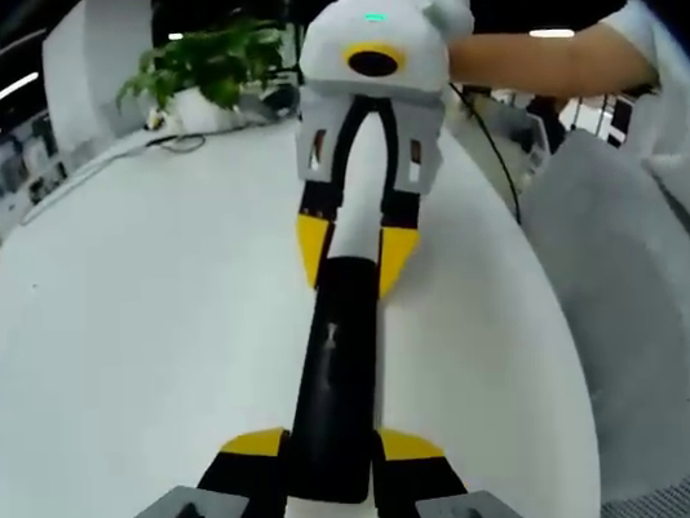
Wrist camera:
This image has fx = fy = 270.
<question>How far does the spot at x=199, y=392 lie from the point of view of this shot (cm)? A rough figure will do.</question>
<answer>Its depth is about 13 cm.</answer>
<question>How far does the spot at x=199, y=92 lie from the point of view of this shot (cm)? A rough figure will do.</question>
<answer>Its depth is about 47 cm.</answer>
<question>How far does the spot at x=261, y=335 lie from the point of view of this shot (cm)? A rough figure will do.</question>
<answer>Its depth is about 16 cm.</answer>
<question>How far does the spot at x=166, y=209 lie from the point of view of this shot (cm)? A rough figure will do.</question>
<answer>Its depth is about 29 cm.</answer>
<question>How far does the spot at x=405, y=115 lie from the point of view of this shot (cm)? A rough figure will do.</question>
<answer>Its depth is about 15 cm.</answer>
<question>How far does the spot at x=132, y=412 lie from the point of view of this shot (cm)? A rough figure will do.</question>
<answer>Its depth is about 11 cm.</answer>
